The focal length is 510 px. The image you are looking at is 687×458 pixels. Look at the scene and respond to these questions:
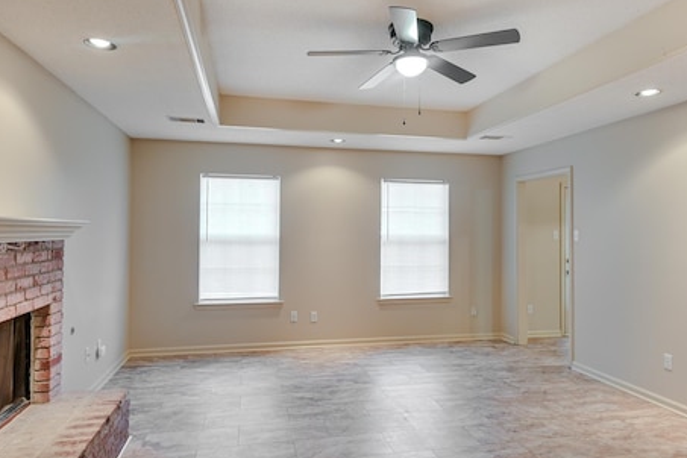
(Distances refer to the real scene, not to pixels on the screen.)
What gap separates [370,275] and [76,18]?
430cm

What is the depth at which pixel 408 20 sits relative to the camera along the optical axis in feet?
8.67

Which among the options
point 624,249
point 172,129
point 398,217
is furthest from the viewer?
point 398,217

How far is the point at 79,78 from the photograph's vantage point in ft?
11.3

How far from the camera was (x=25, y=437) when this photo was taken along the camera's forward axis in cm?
259

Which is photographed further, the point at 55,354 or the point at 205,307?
the point at 205,307

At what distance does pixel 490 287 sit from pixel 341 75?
3.59 m

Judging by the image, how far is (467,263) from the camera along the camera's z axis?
255 inches

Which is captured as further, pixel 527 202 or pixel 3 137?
pixel 527 202

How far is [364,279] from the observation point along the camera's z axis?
617cm

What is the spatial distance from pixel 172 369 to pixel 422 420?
2693 millimetres

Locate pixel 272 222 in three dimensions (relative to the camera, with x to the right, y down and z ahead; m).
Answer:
(-0.82, -0.08, 6.01)

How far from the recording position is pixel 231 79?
14.9ft

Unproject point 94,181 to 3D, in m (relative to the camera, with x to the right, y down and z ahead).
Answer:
(-2.06, -0.40, 4.41)

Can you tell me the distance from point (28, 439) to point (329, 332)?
3786 millimetres

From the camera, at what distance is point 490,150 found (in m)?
6.19

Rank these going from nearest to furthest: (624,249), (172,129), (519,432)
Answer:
(519,432)
(624,249)
(172,129)

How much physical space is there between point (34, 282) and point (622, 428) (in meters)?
3.88

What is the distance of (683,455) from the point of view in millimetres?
3008

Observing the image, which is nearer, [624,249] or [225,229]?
[624,249]

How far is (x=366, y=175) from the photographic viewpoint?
20.2 feet

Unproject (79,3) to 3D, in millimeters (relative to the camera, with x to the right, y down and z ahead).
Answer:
(-1167, -1003, 2350)

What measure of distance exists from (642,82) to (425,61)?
5.00 feet
